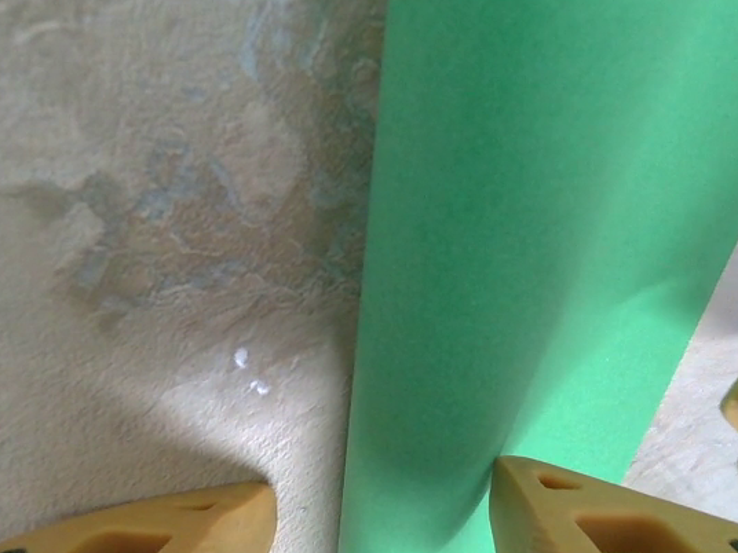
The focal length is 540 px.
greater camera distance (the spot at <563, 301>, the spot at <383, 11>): the spot at <563, 301>
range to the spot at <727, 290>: 0.120 metres
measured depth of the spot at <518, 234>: 0.071 metres
